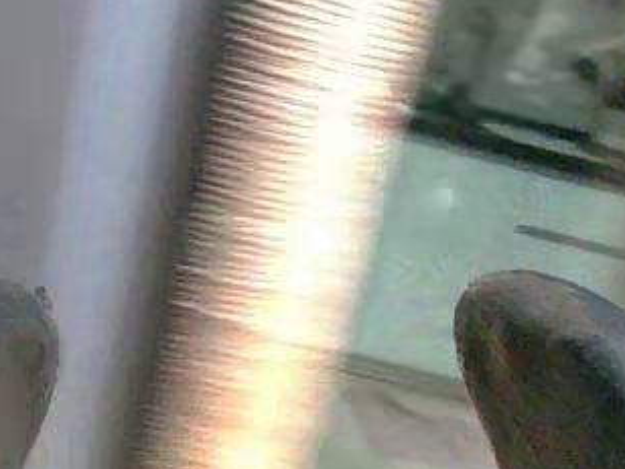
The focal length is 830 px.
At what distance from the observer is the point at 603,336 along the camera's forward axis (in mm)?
76

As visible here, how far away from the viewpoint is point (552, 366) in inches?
3.15

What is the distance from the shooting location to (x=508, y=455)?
0.092 m

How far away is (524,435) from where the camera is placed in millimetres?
87

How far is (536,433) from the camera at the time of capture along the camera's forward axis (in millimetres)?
84
